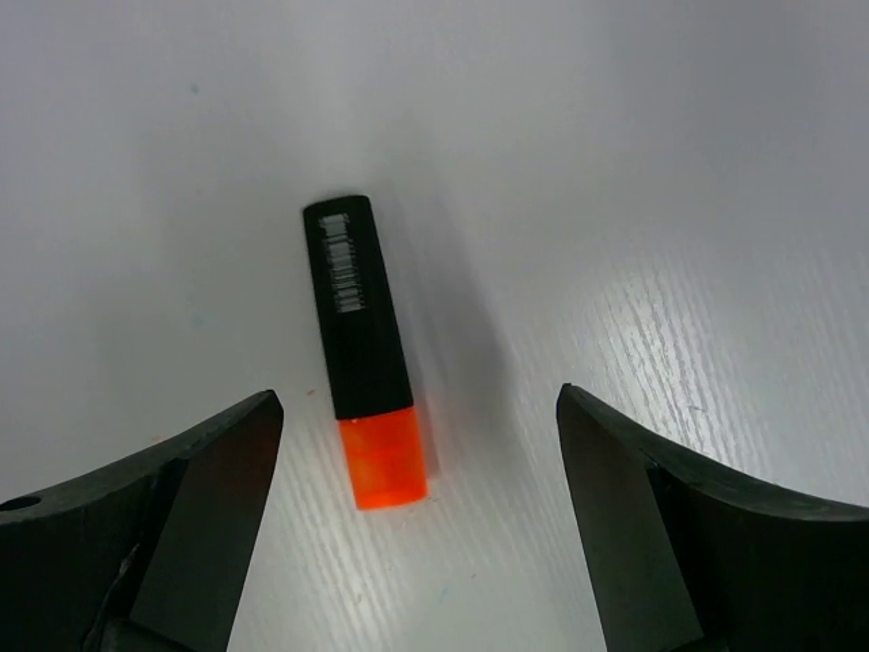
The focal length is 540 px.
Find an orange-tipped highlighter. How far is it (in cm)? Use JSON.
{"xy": [372, 397], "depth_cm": 18.1}
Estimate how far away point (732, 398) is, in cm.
18.8
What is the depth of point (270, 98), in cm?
19.3
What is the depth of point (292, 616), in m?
0.203
